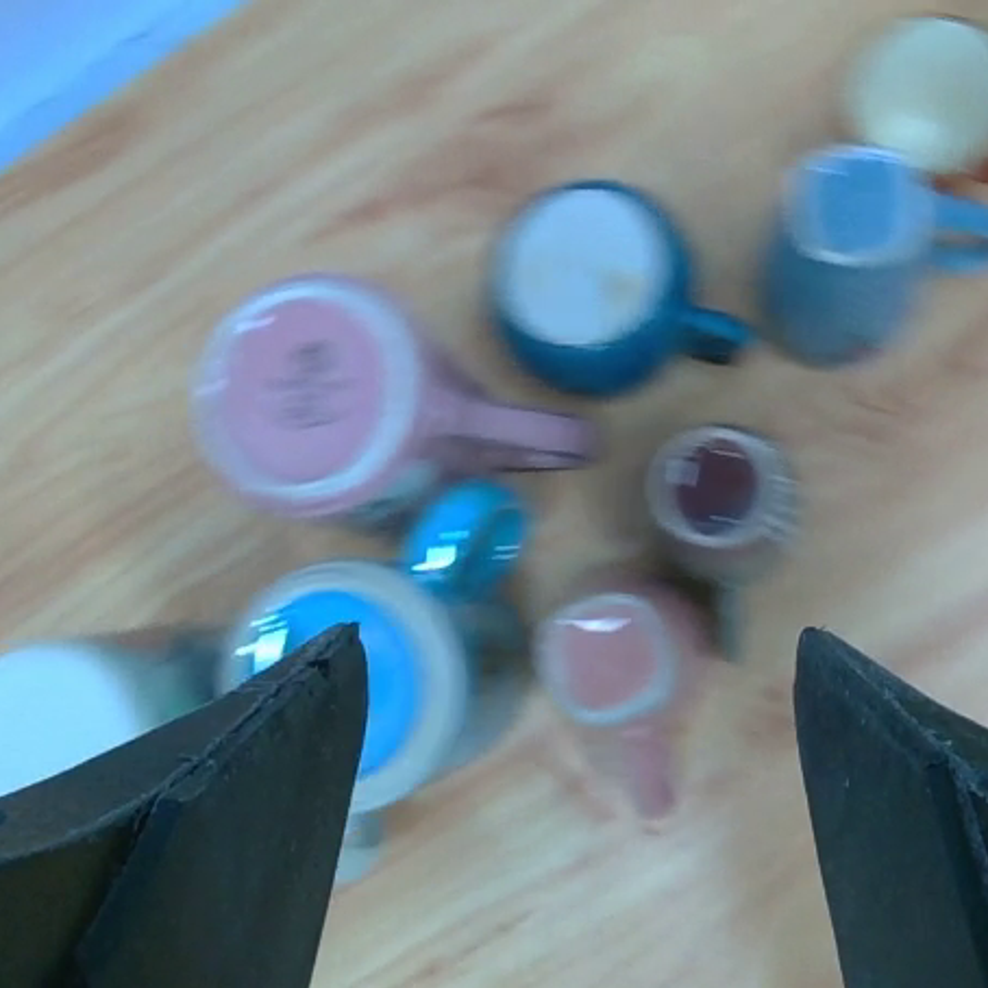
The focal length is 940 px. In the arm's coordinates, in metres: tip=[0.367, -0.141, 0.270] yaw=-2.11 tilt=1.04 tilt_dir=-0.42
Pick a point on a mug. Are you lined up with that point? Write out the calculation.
Mug: at (593, 273)
Spot straight below the gripper: (675, 651)
Gap right in the image ~ -0.034 m
Gap up in the image ~ 0.144 m
Image right, in the arm's axes = (cos(yaw), sin(yaw)) = (cos(-2.11), sin(-2.11)) = (-0.513, -0.858)
Image up, in the arm's axes = (-sin(yaw), cos(yaw)) = (0.858, -0.513)
Move = gap right * image right + gap up * image up = -0.034 * (-0.513, -0.858) + 0.144 * (0.858, -0.513) = (0.141, -0.045) m
Target = tip + move = (0.367, -0.141) + (0.141, -0.045) = (0.508, -0.186) m
Distance to move = sqrt(0.141**2 + (-0.045)**2) = 0.148 m
Lined up (within 0.02 m)? 0.148 >= 0.02, so no
